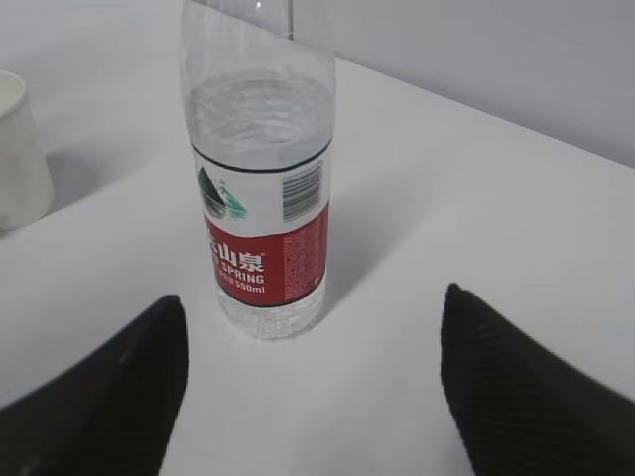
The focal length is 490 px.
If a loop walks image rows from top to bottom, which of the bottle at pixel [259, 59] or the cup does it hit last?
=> the cup
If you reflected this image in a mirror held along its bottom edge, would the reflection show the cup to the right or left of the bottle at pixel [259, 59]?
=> left
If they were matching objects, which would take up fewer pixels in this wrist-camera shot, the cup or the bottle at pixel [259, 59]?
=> the cup
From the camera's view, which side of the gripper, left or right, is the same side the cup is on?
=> left
